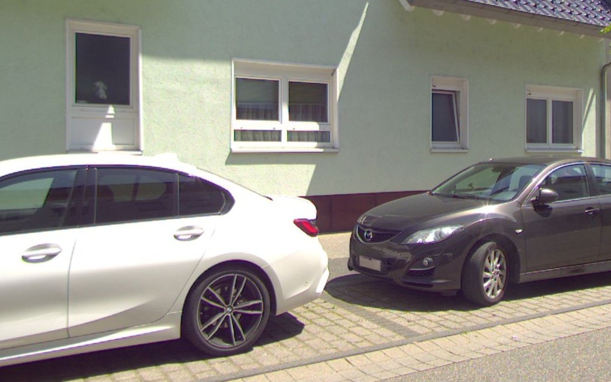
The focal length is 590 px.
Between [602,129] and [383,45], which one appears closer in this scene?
[383,45]

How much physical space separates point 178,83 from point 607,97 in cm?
1098

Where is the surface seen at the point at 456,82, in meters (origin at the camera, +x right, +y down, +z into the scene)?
(3.11, -2.16, 11.86)

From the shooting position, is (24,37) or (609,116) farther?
(609,116)

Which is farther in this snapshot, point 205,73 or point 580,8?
point 580,8

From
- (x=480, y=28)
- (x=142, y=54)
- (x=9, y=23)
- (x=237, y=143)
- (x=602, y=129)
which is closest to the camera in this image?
(x=9, y=23)

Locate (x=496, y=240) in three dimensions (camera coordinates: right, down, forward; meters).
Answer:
(1.92, 0.47, 5.87)

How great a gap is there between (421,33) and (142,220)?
8401 mm

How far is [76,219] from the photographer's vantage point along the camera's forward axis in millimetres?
4002

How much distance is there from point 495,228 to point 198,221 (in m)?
3.22

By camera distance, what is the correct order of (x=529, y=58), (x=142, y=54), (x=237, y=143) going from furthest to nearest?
1. (x=529, y=58)
2. (x=237, y=143)
3. (x=142, y=54)

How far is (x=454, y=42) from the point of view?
1161cm

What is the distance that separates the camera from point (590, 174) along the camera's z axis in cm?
754

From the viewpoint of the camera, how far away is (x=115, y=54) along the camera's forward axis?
11.3 meters

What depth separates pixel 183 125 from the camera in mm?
9061

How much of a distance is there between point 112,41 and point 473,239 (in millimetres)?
8672

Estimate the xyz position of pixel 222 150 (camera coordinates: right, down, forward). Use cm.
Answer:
(-132, -64, 940)

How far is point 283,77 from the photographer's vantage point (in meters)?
10.0

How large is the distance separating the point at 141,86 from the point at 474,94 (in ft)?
22.3

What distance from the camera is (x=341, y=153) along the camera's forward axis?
10463 mm

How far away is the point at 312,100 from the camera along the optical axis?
417 inches

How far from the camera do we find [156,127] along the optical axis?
29.1ft

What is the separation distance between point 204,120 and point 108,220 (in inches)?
208
